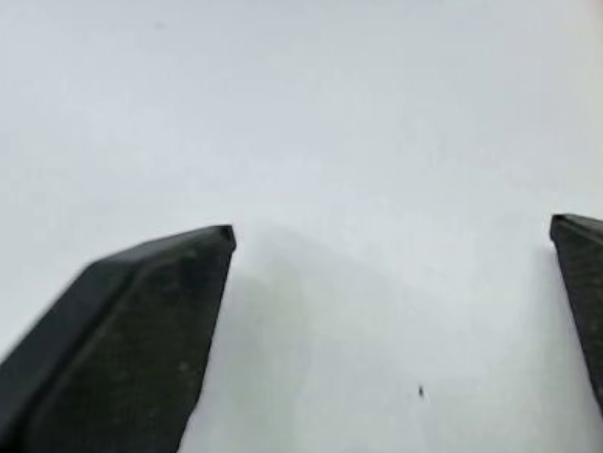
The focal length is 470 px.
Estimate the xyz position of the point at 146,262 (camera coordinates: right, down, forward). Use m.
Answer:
(-0.023, 0.005, 0.074)

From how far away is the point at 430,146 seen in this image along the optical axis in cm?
12.0

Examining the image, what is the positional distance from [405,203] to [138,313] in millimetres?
67

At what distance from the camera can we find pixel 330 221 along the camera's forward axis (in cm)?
11.4

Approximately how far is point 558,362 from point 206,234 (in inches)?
2.93

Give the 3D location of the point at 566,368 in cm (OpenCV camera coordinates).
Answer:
(5.3, 2.9, 8.9)

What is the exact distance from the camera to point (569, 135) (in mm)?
113

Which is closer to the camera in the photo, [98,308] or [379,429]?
[98,308]

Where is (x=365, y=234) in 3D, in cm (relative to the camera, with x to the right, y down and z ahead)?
(1.6, 0.2, 11.0)

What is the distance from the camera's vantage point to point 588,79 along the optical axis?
119 mm

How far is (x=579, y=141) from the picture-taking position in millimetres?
111

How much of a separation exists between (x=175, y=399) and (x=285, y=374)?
1.02 inches

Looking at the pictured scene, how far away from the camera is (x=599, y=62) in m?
0.121

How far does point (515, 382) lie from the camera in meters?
0.088

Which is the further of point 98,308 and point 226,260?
point 226,260

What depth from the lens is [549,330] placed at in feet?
0.304

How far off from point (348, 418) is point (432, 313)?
0.027 m

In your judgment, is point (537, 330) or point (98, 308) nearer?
point (98, 308)

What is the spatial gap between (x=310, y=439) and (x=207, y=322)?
3.0cm

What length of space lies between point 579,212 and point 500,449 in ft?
0.185

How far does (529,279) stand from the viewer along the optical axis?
9.9 cm
